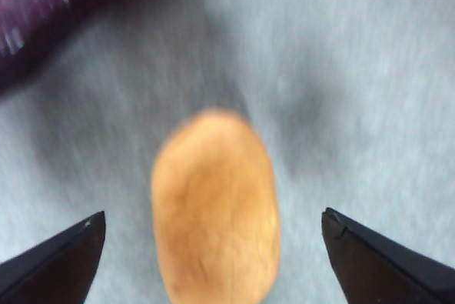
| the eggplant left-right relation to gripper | left |
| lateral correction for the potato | 0.1 cm right |
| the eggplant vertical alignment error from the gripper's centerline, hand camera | 7.2 cm up |
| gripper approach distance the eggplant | 5.7 cm |
